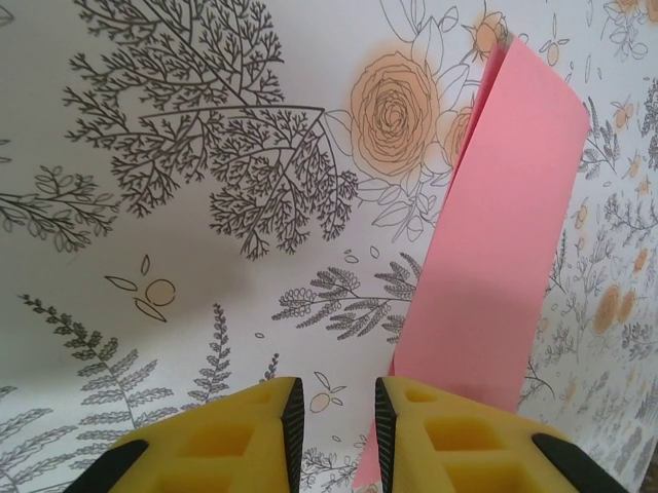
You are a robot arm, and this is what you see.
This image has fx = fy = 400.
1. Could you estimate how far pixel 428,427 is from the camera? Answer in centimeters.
About 6.7cm
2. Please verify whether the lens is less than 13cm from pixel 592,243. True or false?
False
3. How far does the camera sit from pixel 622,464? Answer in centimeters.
About 44.3cm
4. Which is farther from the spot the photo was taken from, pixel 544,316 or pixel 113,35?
Pixel 544,316
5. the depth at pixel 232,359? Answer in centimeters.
About 12.0cm
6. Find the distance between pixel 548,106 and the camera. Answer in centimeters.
About 18.4cm
